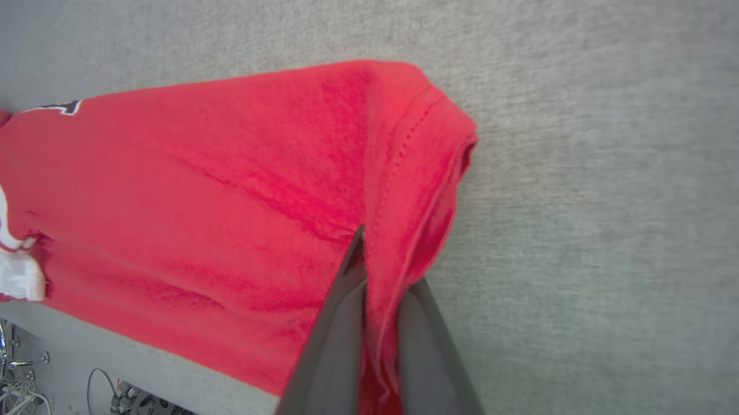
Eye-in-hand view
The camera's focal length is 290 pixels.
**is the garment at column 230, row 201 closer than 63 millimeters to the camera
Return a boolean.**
False

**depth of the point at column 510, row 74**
90 millimeters.

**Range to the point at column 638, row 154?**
80 millimeters.

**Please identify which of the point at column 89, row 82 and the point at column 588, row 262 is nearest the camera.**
The point at column 588, row 262.

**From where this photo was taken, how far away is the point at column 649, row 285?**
80 millimeters.

